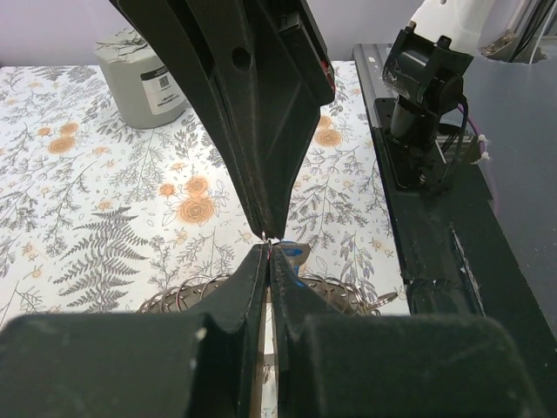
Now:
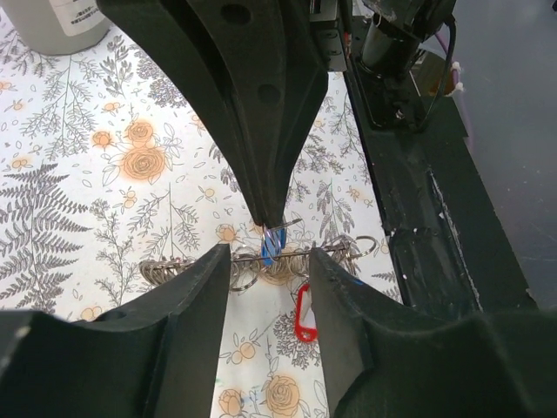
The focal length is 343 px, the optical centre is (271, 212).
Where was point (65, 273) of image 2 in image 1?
[122, 291]
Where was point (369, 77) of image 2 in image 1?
[397, 147]
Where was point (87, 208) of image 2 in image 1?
[147, 242]
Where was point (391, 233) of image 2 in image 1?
[409, 282]
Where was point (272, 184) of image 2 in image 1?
moved
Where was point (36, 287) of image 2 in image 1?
[99, 300]
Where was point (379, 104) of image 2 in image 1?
[405, 169]
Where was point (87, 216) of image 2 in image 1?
[146, 248]
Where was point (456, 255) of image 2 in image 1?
[476, 308]
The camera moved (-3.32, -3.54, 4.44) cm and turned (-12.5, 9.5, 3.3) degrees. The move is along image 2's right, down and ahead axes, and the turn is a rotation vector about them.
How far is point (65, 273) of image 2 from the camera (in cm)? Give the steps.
Match in image 1: (122, 291)
Lens distortion: small
Corrected for the turn = (122, 291) rotated by (12.5, -9.5, -3.3) degrees = (57, 229)
Shift in y = 229 - 273 = -44 px
Pixels from centre = 229 - 212 = 17 px
Depth = (focal length * move down - pixels from centre * move ahead) / shift = (343 * (-3.54) - 17 * 4.44) / (-44) = (-1214.22 - 75.48) / (-44) = -1289.7 / (-44) = 29.3 cm
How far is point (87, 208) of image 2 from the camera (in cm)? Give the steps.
Match in image 1: (147, 242)
Lens distortion: small
Corrected for the turn = (147, 242) rotated by (12.5, -9.5, -3.3) degrees = (77, 176)
Shift in y = 176 - 208 = -32 px
Pixels from centre = 176 - 212 = -36 px
Depth = (focal length * move down - pixels from centre * move ahead) / shift = (343 * (-3.54) - (-36) * 4.44) / (-32) = (-1214.22 - (-159.84)) / (-32) = -1054.38 / (-32) = 32.9 cm
